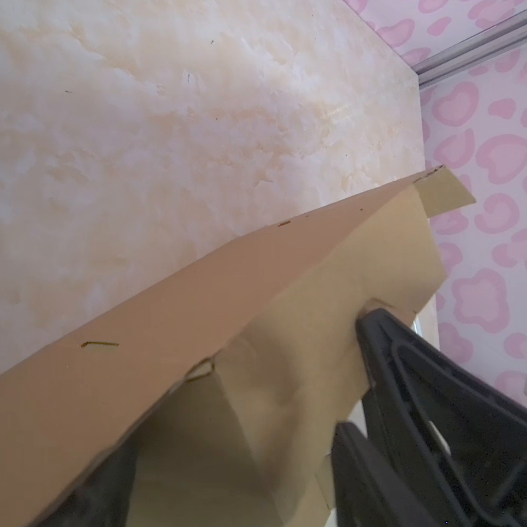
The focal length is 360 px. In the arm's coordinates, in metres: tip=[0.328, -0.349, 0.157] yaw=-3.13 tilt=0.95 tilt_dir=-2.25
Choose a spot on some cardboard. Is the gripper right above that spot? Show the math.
Cardboard: at (233, 341)
Where the gripper would land: (229, 445)
Gap right in the image ≈ -0.001 m
Gap up in the image ≈ 0.025 m
Image right, in the arm's axes = (cos(yaw), sin(yaw)) = (cos(-3.13), sin(-3.13)) = (-1.000, -0.012)
Image up, in the arm's axes = (-sin(yaw), cos(yaw)) = (0.012, -1.000)
Move = gap right · image right + gap up · image up = -0.001 · (-1.000, -0.012) + 0.025 · (0.012, -1.000) = (0.001, -0.025) m
Goal = tip + move = (0.328, -0.349) + (0.001, -0.025) = (0.329, -0.374) m
Distance to move = √(0.001² + (-0.025)²) = 0.025 m
Lined up (within 0.02 m)? 0.025 ≥ 0.02, so no
